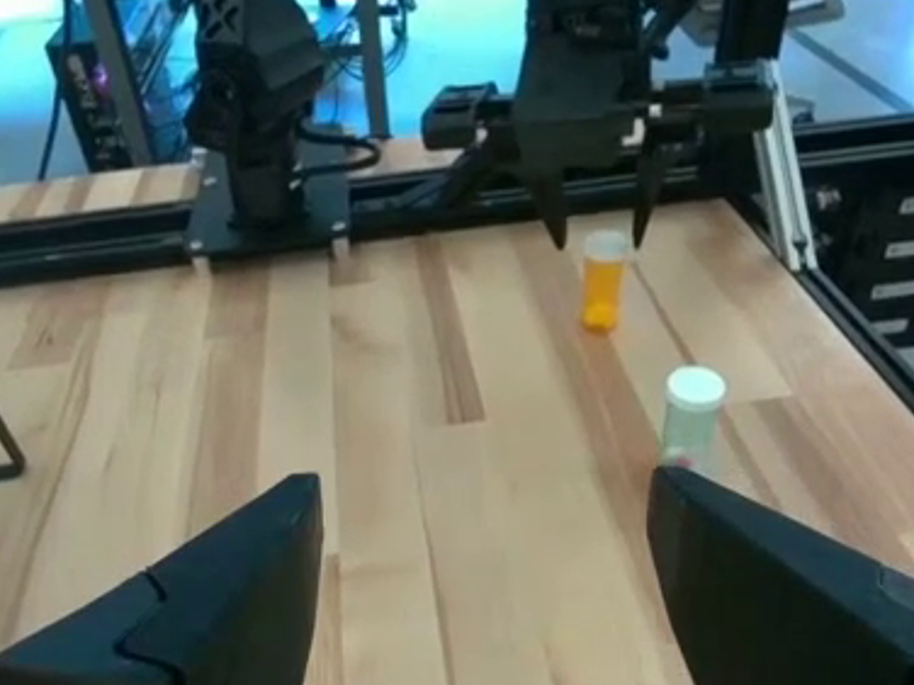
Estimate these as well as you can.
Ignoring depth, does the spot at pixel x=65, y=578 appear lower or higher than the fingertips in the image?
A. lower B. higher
A. lower
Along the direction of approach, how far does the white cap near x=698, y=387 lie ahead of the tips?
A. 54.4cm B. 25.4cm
B. 25.4cm
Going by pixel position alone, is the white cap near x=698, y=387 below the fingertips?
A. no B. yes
A. no
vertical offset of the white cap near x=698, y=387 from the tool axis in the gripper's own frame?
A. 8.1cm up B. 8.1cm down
B. 8.1cm down
